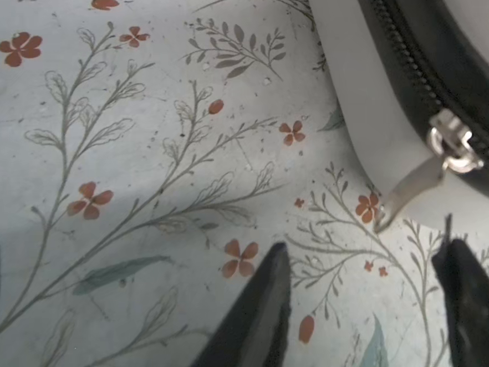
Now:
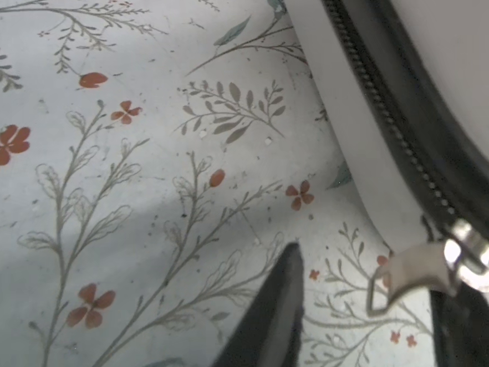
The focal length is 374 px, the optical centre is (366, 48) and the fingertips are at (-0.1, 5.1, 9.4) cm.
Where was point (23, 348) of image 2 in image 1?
[24, 228]
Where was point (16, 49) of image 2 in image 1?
out of view
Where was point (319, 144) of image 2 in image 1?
[315, 91]
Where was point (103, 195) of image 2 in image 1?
[108, 107]
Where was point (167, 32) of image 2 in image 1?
out of view
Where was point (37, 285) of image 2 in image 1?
[41, 175]
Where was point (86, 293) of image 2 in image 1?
[86, 189]
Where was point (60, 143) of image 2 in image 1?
[69, 55]
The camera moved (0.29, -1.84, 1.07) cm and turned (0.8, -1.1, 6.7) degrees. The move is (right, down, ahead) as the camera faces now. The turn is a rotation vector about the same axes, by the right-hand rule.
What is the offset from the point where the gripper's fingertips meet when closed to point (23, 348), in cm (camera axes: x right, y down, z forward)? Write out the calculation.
Match in image 1: (24, 228)
Lens distortion: small, but non-square pixels can throw off triangulation
Depth ~ 12.8 cm
Right of the camera ~ -11.8 cm
Down from the camera ~ 9.6 cm
Offset = (right, down, depth) - fingertips = (-11.8, 9.6, 12.8) - (-0.1, 5.1, 9.4) = (-11.7, 4.5, 3.4) cm
Between the fingers? no
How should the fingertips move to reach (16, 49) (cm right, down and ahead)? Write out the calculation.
Match in image 1: out of view, so can't triangulate
Depth ~ 19.0 cm
Right of the camera = (x - centre x) * depth / focal length = (16 - 366) * 19.0 / 374 = -17.8 cm
Down from the camera = (y - centre y) * depth / focal length = (49 - 48) * 19.0 / 374 = 0.1 cm
Offset = (right, down, depth) - fingertips = (-17.8, 0.1, 19.0) - (-0.1, 5.1, 9.4) = (-17.7, -5.0, 9.6) cm
Between the fingers? no
